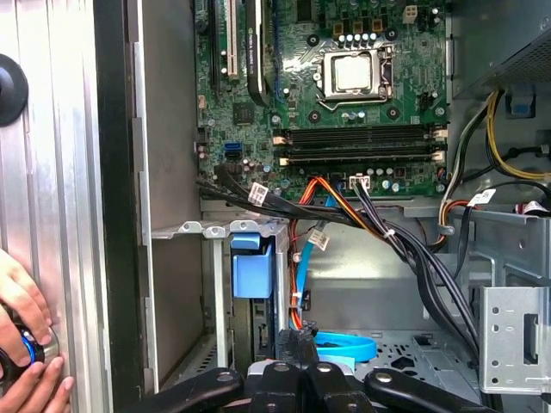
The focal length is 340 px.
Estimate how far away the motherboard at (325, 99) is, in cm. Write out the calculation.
Physical size ~ 24.3 cm
Opposite edges: (197, 99), (446, 99)
Size in pixels = 446 - 197 = 249 px
Depth = focal length * physical size / size in pixels = 340 * 24.3 / 249 = 33.2 cm
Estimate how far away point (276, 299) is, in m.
0.219
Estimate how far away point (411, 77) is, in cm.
32.4
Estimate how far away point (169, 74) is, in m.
0.286
